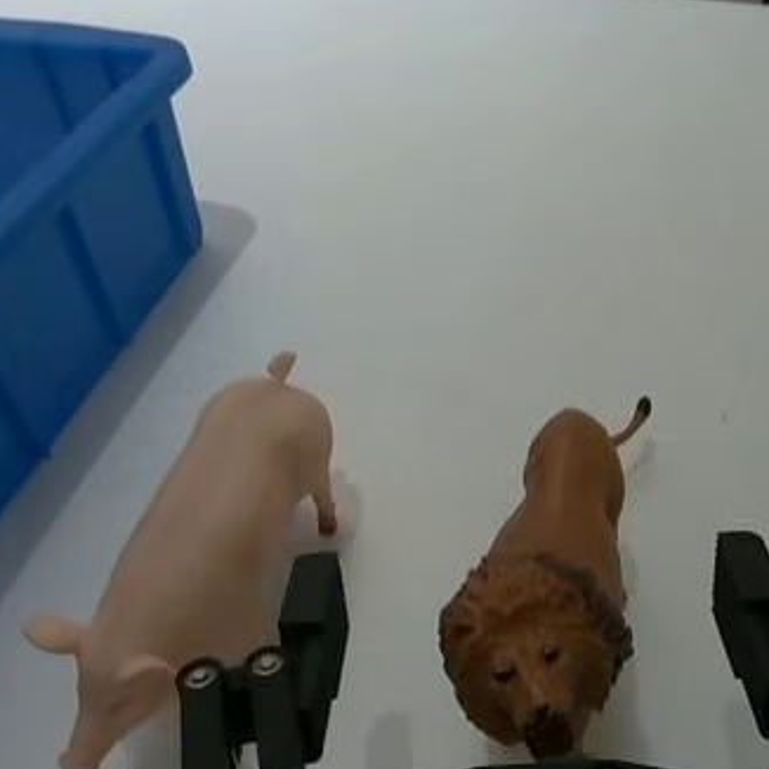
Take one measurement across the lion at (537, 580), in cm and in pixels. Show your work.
Real span ≈ 2.7 cm
Edge pixels: (468, 575), (621, 586)
Apparent span = √((621 − 468)² + (586 − 575)²) = 153 px
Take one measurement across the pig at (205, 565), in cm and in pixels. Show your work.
Real span ≈ 8.3 cm
Edge pixels: (71, 729), (328, 416)
Apparent span = √((328 − 71)² + (729 − 416)²) = 405 px
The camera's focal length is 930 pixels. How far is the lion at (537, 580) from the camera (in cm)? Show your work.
Distance = focal length × real span ÷ apparent span = 930 × 2.7 ÷ 153 = 16.4 cm
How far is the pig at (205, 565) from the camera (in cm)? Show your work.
Distance = focal length × real span ÷ apparent span = 930 × 8.3 ÷ 405 = 19.1 cm
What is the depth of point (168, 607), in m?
0.18
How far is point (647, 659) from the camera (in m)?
0.22
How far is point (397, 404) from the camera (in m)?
0.28
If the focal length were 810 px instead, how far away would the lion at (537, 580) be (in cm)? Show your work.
Distance = focal length × real span ÷ apparent span = 810 × 2.7 ÷ 153 = 14.3 cm
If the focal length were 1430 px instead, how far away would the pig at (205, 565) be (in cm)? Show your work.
Distance = focal length × real span ÷ apparent span = 1430 × 8.3 ÷ 405 = 29.3 cm
